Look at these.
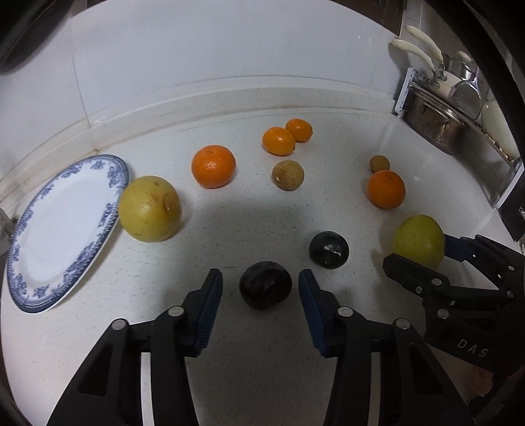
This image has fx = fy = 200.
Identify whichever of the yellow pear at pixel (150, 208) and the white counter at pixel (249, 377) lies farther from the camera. the yellow pear
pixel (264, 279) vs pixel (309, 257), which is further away pixel (309, 257)
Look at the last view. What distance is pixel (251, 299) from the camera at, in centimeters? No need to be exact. 10 centimetres
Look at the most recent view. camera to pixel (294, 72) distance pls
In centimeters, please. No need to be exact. 29 centimetres
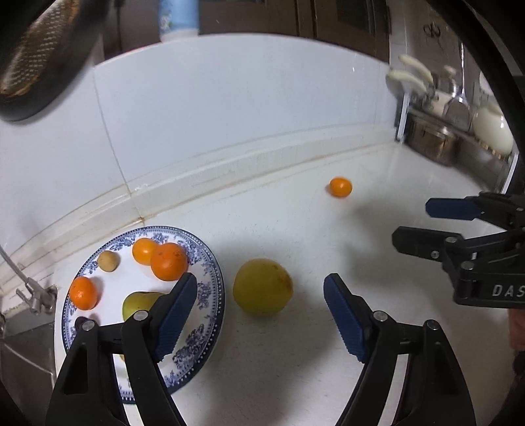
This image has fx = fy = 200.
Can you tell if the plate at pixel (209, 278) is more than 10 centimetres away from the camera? yes
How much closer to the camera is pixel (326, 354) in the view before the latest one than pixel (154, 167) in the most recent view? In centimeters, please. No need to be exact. 19 centimetres
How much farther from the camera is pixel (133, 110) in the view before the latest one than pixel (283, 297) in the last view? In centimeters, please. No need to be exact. 8 centimetres
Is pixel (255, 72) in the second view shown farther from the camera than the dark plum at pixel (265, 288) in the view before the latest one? yes
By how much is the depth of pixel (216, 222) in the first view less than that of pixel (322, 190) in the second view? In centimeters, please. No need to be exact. 15 centimetres
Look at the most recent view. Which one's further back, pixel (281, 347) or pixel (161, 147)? pixel (161, 147)
